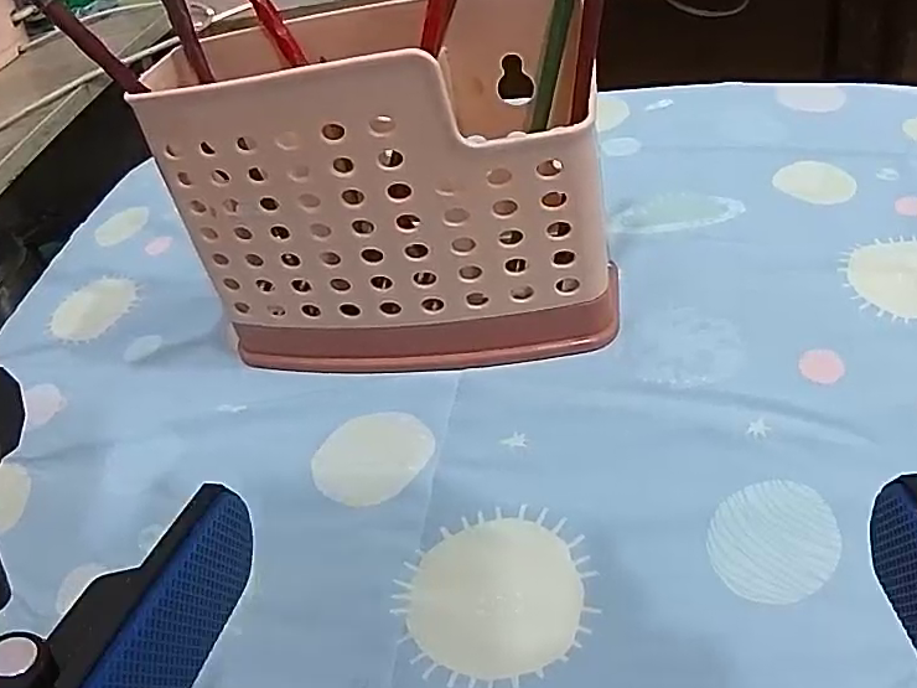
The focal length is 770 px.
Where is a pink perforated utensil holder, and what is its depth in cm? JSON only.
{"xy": [369, 202], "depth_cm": 28.6}
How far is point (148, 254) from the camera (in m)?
0.44
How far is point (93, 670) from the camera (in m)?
0.07
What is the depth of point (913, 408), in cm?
28.3
